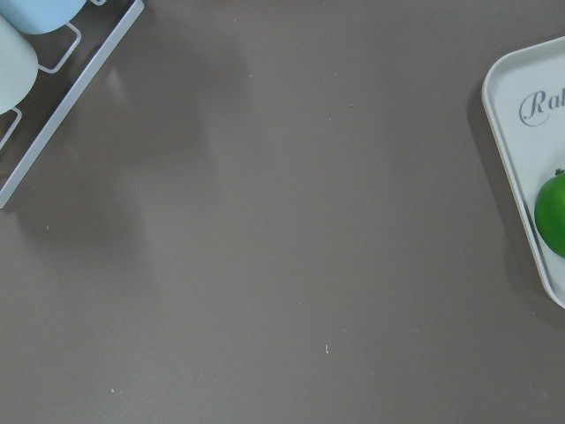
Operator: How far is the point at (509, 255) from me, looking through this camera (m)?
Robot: roughly 0.338 m
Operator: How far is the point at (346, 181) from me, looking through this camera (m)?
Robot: roughly 0.349 m
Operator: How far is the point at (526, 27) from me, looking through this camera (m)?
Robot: roughly 0.347 m
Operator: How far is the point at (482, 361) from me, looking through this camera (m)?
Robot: roughly 0.336 m
